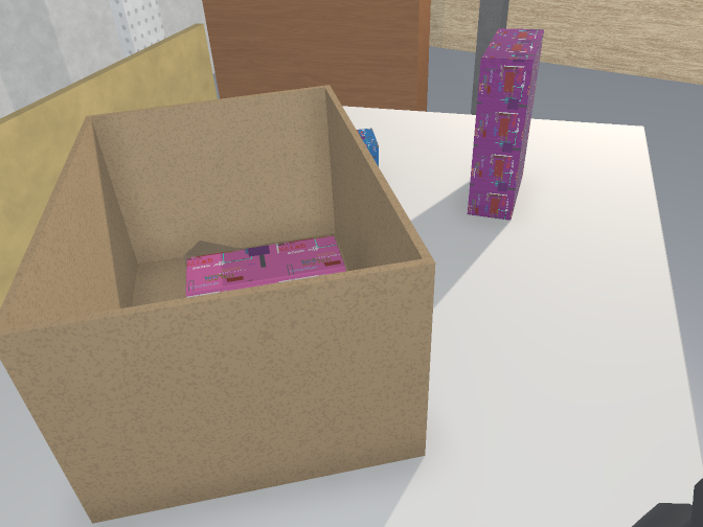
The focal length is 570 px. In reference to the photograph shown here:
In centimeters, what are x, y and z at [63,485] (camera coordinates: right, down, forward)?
(-26.7, 20.5, 51.7)

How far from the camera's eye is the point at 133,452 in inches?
17.58

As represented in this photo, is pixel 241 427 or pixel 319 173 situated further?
pixel 319 173

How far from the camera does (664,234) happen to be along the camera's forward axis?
6.161 ft

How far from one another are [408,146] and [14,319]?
816 mm

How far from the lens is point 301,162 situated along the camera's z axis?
2.514 feet

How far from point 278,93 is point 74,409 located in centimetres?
45.0

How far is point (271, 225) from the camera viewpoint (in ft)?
2.661

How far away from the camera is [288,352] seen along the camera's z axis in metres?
0.422

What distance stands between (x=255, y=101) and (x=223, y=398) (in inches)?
16.10

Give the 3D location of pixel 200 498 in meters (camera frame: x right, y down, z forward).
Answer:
(-0.133, 0.207, 0.498)

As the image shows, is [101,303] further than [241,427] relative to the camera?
Yes

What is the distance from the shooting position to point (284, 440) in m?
0.477

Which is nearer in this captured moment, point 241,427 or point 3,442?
point 241,427

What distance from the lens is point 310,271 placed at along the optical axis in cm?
60.9

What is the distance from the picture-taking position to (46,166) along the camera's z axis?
91.4cm

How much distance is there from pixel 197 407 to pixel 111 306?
25.4 centimetres
